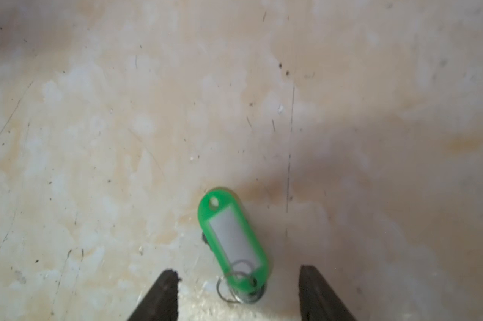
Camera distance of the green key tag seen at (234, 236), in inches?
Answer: 5.2 inches.
